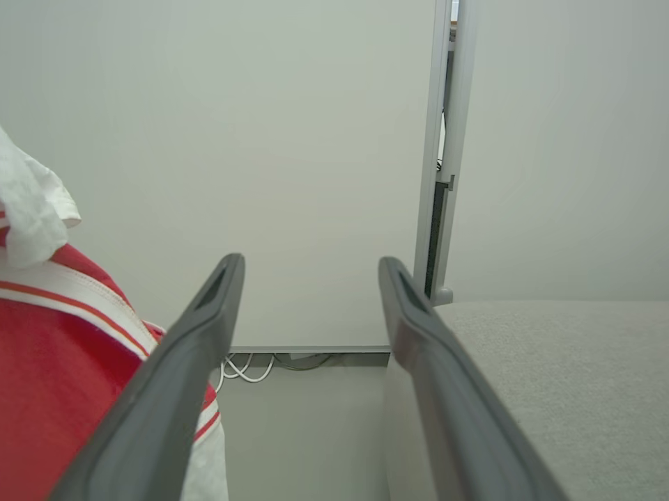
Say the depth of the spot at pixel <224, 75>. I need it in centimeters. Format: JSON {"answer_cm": 63.4}
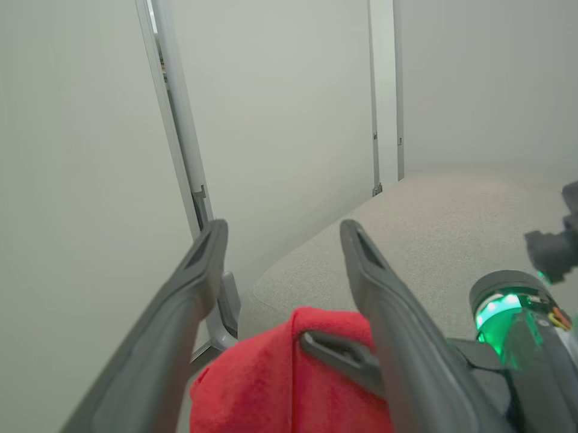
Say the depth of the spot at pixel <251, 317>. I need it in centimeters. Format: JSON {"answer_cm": 55.8}
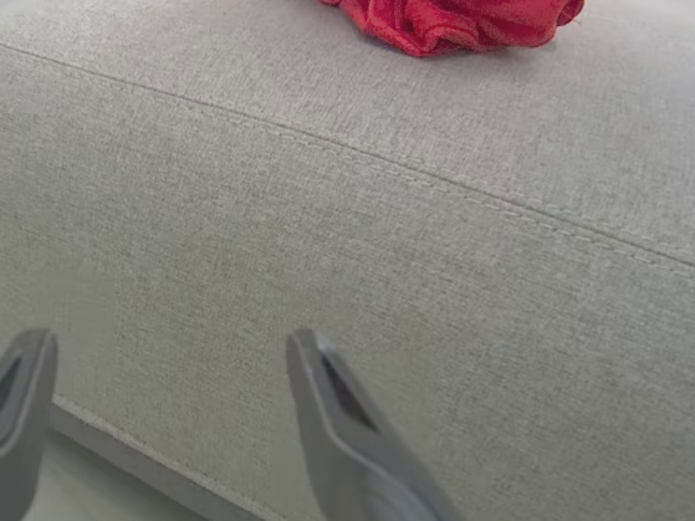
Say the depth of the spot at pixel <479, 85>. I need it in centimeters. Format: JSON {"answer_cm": 30.2}
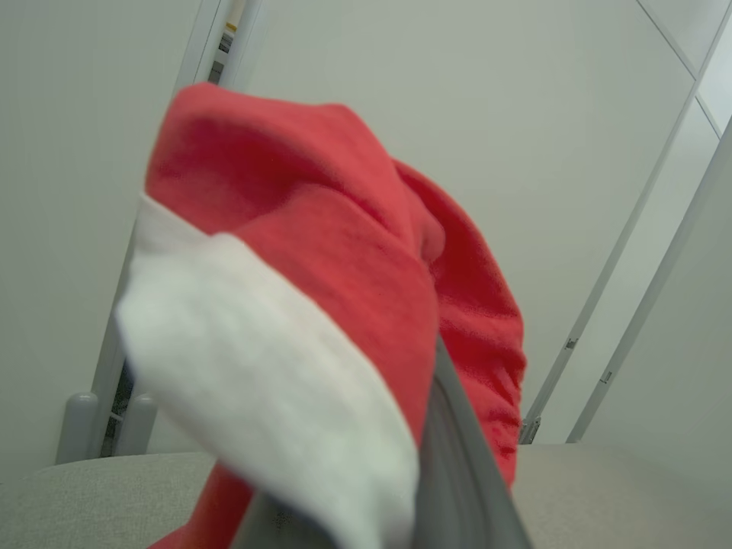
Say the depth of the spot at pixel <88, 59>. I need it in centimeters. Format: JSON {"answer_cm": 41.6}
